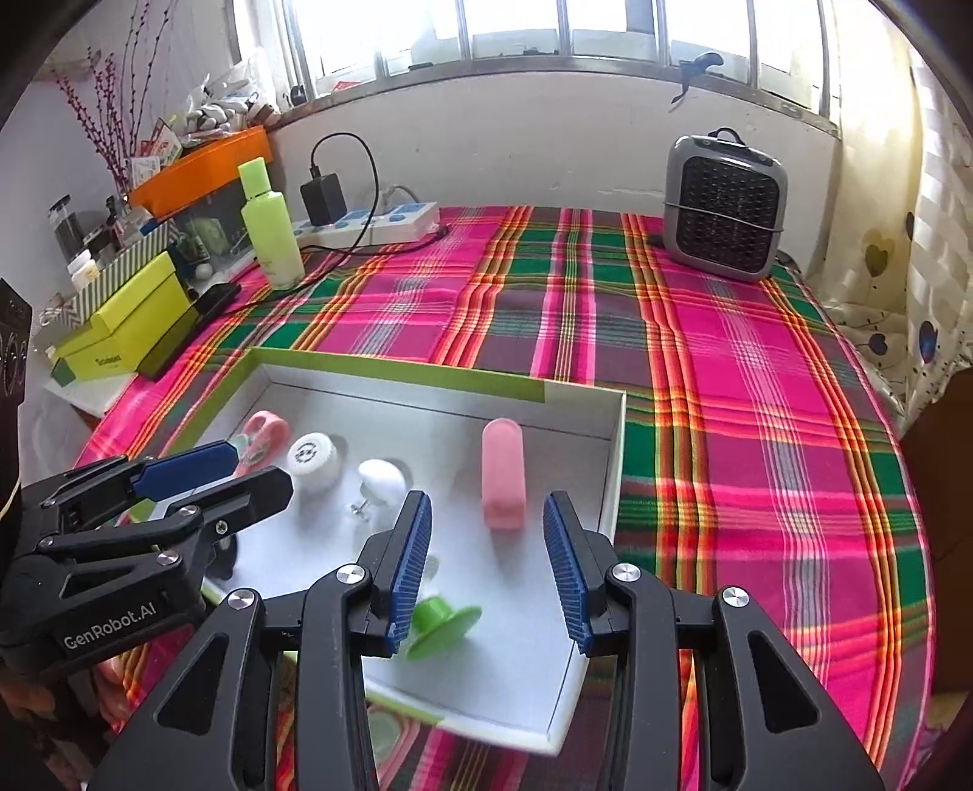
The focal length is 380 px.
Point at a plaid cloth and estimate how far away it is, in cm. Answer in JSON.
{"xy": [765, 479], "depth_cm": 15.6}
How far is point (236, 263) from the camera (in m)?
0.491
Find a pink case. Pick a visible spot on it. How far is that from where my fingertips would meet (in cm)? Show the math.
Where the fingertips would meet: pixel (486, 511), depth ≈ 12.9 cm
Pink case: pixel (502, 484), depth ≈ 15.0 cm
Ahead = object depth − fingertip depth = 15.0 − 12.9 = 2.1 cm
Right of the fingertips ≈ 0.6 cm
Down from the fingertips ≈ -0.6 cm
Straight-line distance = √(ahead² + right² + down²) = √(2.1² + 0.6² + (-0.6)²) = 2.3 cm
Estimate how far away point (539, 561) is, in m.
0.148
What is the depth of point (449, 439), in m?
0.196
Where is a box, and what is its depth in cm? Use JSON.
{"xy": [508, 687], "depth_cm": 11.3}
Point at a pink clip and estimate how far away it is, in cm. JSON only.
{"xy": [265, 432], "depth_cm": 19.0}
